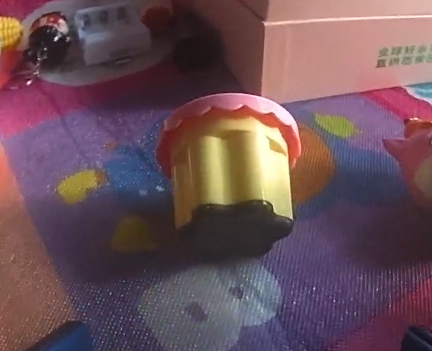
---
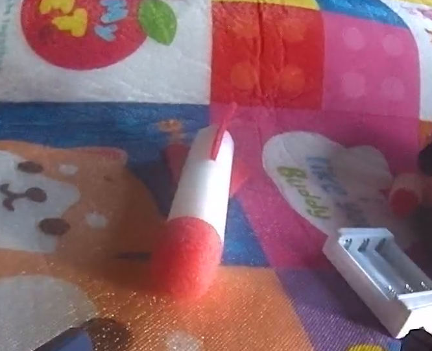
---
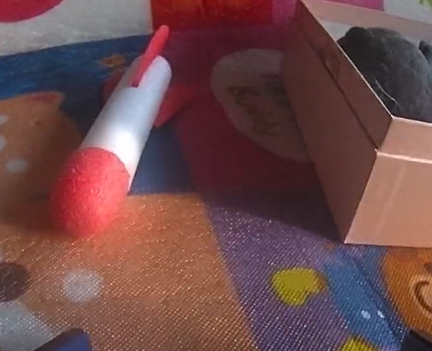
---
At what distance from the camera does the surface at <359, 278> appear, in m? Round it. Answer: 0.21 m from the camera.
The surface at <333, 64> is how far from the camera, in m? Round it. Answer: 0.26 m, roughly.
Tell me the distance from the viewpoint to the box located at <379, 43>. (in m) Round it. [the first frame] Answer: Roughly 0.27 m from the viewpoint.
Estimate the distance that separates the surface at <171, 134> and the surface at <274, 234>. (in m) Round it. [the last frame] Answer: Estimated: 0.10 m.
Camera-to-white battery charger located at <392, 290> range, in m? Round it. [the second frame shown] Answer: It's about 0.24 m away.
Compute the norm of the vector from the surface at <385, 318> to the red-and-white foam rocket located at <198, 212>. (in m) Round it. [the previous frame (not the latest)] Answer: Best guess: 0.11 m.
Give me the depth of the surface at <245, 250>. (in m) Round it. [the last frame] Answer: It's about 0.21 m away.
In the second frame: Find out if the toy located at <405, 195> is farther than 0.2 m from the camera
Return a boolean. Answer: true
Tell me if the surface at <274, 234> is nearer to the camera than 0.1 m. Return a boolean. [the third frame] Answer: false
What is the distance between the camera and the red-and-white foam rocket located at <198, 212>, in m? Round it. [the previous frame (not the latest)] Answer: Around 0.24 m.
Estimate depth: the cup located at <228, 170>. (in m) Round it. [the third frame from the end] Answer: Maybe 0.16 m.
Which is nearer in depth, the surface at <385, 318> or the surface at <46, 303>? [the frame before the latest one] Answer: It looks like the surface at <46, 303> is nearer.
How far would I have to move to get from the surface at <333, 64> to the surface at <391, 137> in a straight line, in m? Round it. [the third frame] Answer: approx 0.08 m
